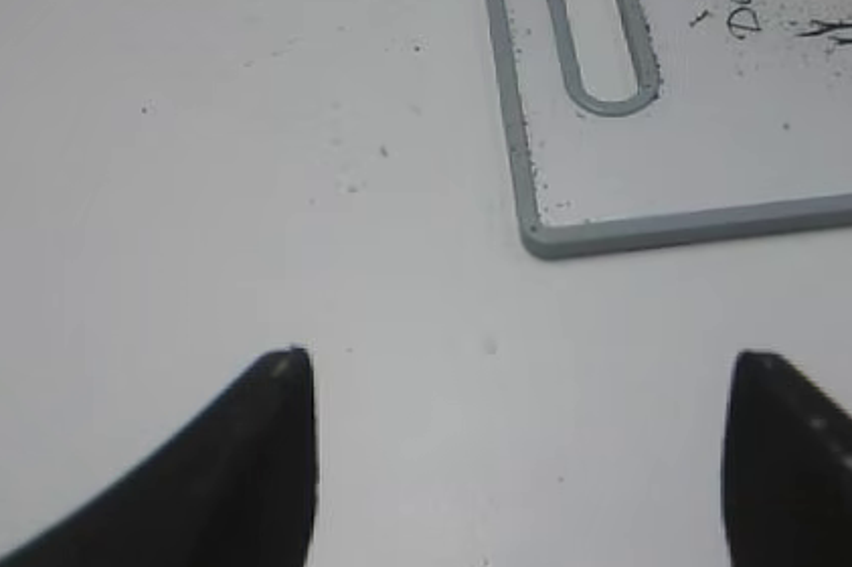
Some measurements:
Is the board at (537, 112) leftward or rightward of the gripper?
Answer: Right
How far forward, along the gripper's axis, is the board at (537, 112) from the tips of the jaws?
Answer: 28.7 centimeters
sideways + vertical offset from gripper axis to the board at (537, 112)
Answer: 1.0 centimeters to the right; 5.0 centimeters down
